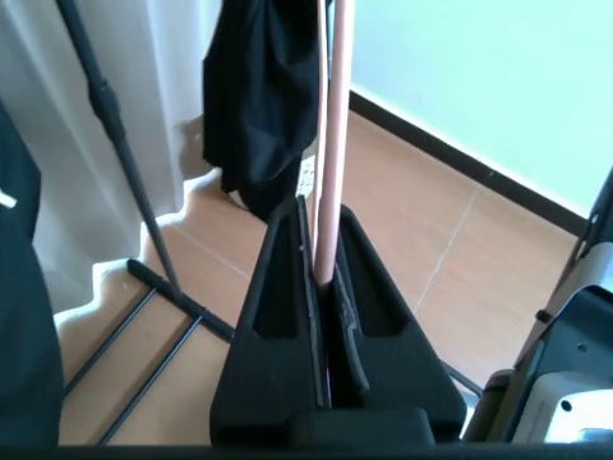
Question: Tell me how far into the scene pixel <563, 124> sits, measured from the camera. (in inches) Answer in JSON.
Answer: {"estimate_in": 50.1}

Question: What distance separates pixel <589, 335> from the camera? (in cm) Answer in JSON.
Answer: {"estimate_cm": 36.0}

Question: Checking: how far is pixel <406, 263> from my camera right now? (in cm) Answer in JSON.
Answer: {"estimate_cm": 139.9}

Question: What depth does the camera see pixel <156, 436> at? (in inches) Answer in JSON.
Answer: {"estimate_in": 41.7}

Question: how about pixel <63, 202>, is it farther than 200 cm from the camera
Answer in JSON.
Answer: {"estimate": false}

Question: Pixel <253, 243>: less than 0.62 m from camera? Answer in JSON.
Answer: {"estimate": false}

